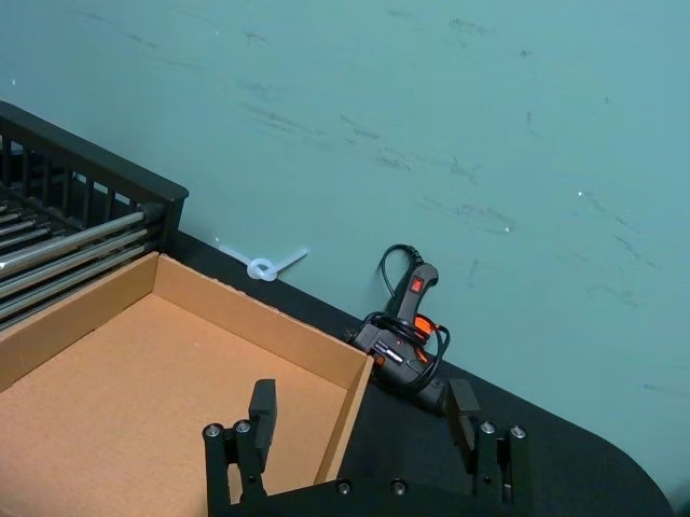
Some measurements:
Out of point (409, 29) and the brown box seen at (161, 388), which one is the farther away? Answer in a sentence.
Point (409, 29) is more distant.
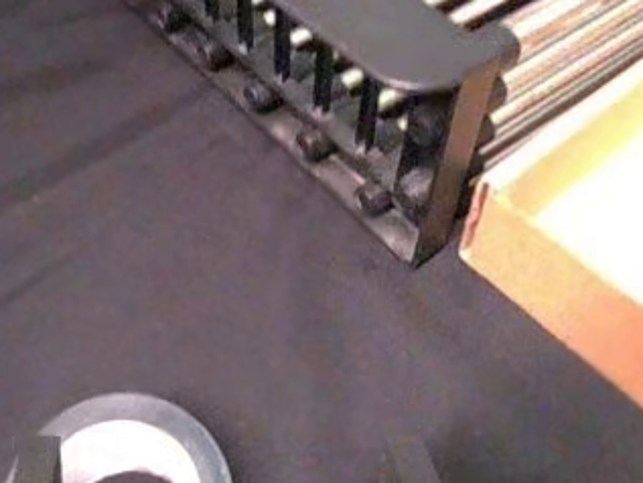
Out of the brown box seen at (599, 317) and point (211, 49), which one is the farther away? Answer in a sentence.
Point (211, 49) is more distant.
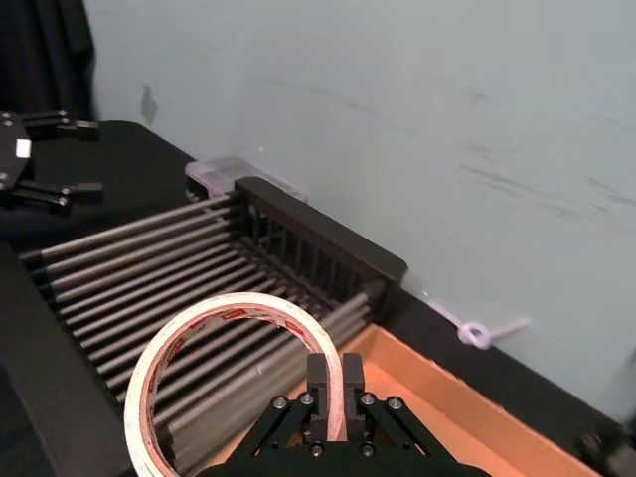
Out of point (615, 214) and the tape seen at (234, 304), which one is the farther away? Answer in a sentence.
Point (615, 214) is more distant.
